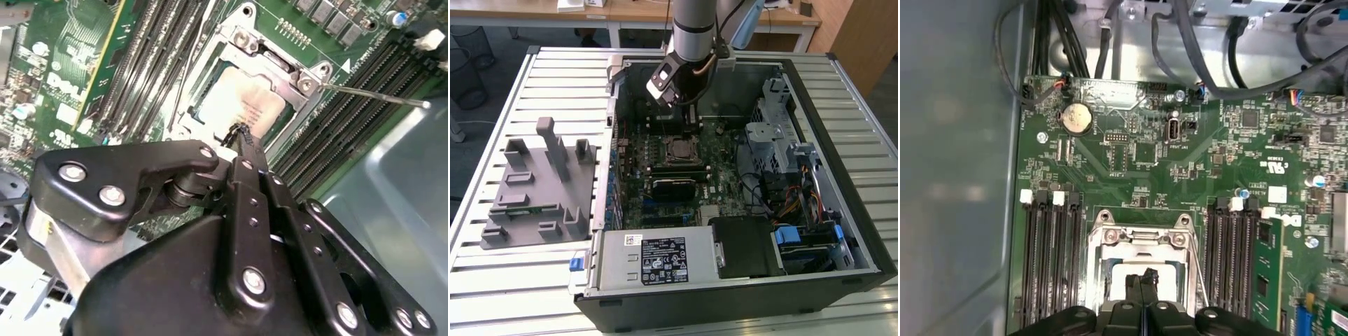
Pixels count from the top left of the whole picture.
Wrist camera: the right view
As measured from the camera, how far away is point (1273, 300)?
0.17 metres

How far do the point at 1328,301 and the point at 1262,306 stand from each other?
4.1 cm

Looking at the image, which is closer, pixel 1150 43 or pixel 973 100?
pixel 973 100

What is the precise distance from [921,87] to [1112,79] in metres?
0.12

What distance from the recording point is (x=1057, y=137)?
19.4cm

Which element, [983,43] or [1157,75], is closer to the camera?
[983,43]

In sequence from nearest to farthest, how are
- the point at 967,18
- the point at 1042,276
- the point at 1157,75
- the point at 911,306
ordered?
the point at 911,306 → the point at 967,18 → the point at 1042,276 → the point at 1157,75

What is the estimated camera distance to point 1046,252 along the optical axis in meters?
0.19

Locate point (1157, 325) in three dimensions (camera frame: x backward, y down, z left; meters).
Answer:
(-0.097, 0.054, -0.012)

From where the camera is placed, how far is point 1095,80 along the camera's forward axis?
0.644 ft

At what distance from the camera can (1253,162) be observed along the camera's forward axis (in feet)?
0.65

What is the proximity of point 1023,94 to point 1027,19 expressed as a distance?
6.0 centimetres

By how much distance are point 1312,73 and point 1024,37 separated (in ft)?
0.66

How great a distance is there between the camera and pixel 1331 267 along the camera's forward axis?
0.20 meters

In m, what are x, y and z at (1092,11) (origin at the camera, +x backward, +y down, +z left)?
(-0.215, -0.125, 0.024)

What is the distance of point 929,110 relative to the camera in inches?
4.14

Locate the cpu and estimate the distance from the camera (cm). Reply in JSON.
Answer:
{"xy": [1113, 273], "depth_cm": 18.4}

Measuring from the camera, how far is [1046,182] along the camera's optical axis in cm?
19.2
